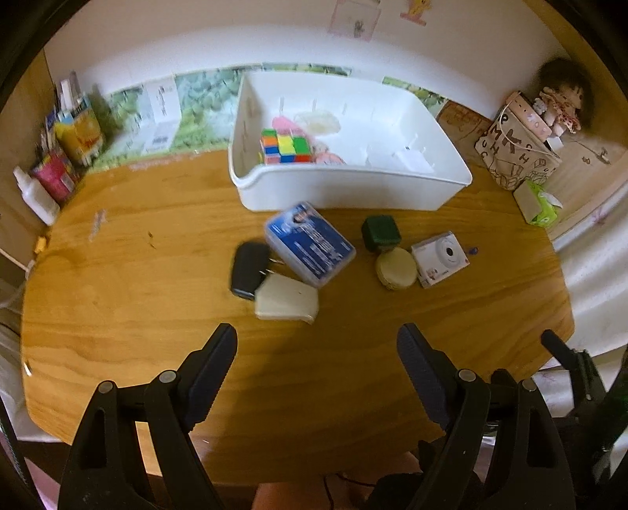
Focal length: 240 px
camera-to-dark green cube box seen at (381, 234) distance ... 25.1 centimeters
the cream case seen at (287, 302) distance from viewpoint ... 22.3 centimeters
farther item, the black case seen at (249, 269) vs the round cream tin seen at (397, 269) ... the round cream tin
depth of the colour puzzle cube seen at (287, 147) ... 26.1 centimeters
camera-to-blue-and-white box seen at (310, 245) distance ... 24.0 centimeters
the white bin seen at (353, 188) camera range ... 26.1 centimeters
